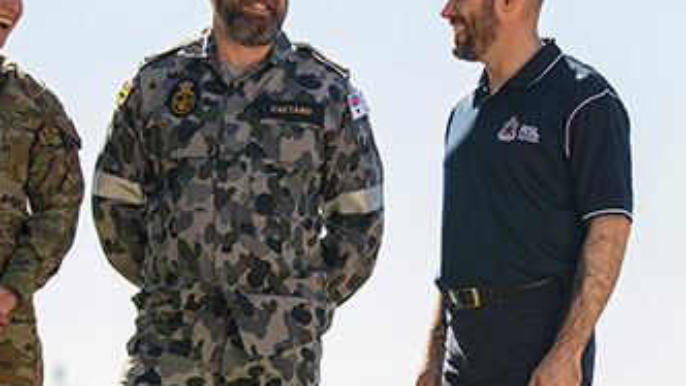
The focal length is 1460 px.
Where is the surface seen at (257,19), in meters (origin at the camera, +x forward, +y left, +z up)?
(4.34, 0.25, 0.51)

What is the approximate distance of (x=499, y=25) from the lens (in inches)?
188

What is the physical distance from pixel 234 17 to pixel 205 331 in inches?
36.9

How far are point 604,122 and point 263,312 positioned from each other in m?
1.23

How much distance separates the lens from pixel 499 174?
4.65 m

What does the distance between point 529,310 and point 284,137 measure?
3.10ft

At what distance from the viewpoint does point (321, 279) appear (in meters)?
4.31

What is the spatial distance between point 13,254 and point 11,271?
0.24 feet

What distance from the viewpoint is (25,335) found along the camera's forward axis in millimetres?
4477

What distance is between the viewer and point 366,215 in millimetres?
4469

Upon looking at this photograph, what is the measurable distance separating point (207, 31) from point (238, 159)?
0.49 m

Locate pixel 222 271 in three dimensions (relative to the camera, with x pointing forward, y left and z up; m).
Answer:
(4.19, 0.35, -0.23)

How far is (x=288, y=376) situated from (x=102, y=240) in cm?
74

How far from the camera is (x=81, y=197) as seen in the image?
472 centimetres

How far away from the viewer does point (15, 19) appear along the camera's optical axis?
4.58 metres

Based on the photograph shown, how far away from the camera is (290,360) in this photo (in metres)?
4.16

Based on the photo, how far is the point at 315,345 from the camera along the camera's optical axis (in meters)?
4.25

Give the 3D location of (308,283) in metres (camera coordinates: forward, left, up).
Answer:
(4.27, 0.10, -0.27)
